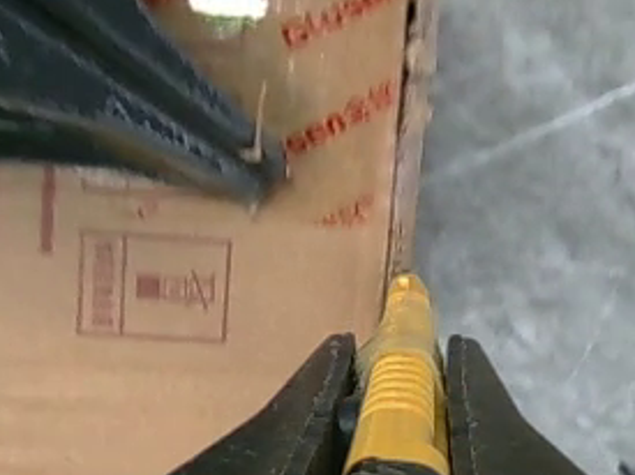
Prompt: Who is nearer to the camera, the surface at 165,144 or the surface at 225,296?
(A) the surface at 165,144
(B) the surface at 225,296
Response: A

Prompt: I'm checking: the surface at 213,448 further than 150 millimeters from the camera?
(A) No
(B) Yes
Response: A

Prompt: So which is further, the surface at 576,420 or the surface at 409,293?
(A) the surface at 576,420
(B) the surface at 409,293
Response: A

Prompt: Range to the surface at 624,358?
(A) 210 millimeters
(B) 981 millimeters
(C) 454 millimeters
(D) 2121 millimeters
Response: C

Prompt: Can you measure the surface at 624,358 to the surface at 213,448?
(A) 396 millimeters
(B) 859 millimeters
Response: A

Prompt: What is the distance between the surface at 165,144 and the surface at 225,296, measured point to point?
(A) 22 millimeters
(B) 43 millimeters
Response: B

Prompt: Distance of the surface at 174,448 from the lens?
(A) 128 millimeters
(B) 293 millimeters
(C) 85 millimeters
(D) 194 millimeters
Response: D

